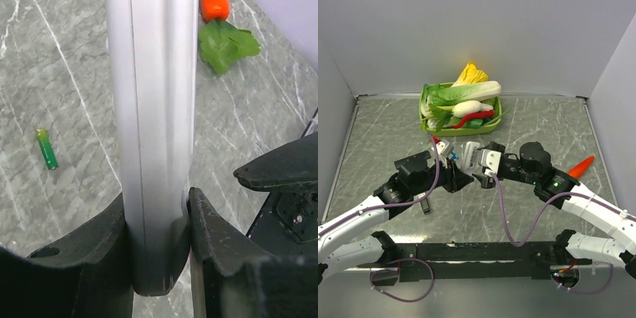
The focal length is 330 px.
The white remote at [152, 78] lies at roughly 0.08 m from the camera.
Of the point at [170, 148] and the point at [64, 45], the one nearer the lens is the point at [170, 148].
Looking through the camera, the point at [251, 122] is about 0.49 m away.
By my estimate, the point at [117, 299] is 0.09 m from the camera.
